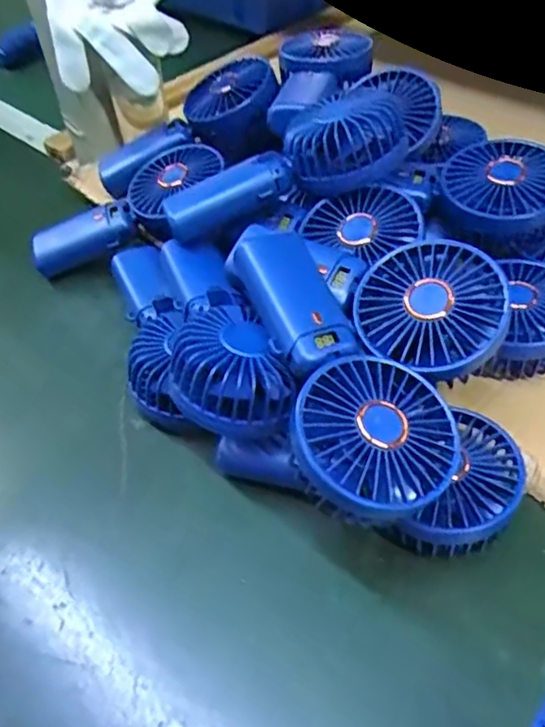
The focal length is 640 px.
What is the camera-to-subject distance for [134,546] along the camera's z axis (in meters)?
0.387

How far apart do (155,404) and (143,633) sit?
151 mm

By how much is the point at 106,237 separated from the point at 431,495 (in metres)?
0.368

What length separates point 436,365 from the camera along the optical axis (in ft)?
1.160

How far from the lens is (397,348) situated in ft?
1.190

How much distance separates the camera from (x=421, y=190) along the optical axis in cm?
47.6

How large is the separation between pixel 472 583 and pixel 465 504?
55 millimetres

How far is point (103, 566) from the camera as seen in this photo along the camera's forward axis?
0.380m

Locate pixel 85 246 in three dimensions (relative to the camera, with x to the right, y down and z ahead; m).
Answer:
(-0.160, -0.099, 0.557)

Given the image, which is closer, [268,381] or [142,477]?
[268,381]

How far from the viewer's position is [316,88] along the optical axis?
1.871 feet

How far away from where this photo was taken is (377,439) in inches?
12.75

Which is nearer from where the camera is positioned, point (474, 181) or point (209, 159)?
point (474, 181)

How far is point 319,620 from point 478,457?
131 millimetres

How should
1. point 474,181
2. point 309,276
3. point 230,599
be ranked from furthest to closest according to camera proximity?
point 474,181, point 309,276, point 230,599

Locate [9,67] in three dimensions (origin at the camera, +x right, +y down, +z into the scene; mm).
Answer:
(-382, -429, 962)

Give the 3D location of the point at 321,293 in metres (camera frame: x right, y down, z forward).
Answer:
(0.030, -0.041, 0.388)

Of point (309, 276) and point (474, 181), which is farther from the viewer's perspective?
point (474, 181)

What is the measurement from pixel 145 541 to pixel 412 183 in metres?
0.317

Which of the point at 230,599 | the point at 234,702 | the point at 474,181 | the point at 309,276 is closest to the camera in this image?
the point at 234,702

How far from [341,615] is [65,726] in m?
0.156

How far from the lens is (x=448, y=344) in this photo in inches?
14.04

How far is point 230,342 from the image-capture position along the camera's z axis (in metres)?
0.377
